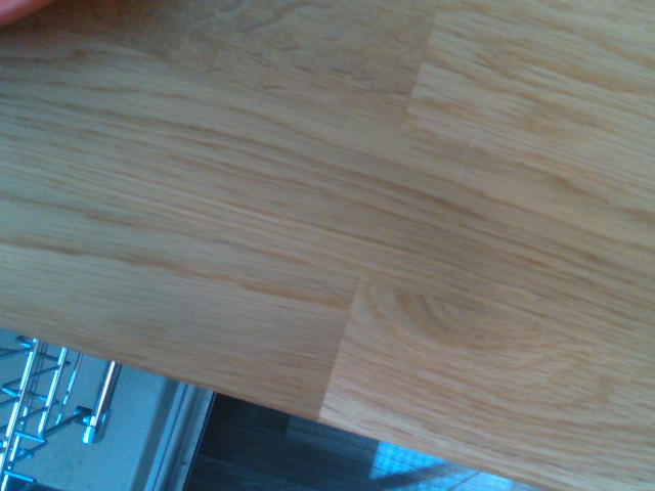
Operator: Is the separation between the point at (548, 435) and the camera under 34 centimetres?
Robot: yes
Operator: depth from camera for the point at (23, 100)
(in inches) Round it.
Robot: 9 inches
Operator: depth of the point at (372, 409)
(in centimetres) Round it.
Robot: 23 centimetres
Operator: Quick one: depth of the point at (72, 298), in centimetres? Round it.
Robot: 24 centimetres
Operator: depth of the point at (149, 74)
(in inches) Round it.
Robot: 9 inches
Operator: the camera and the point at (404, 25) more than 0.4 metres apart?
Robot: no
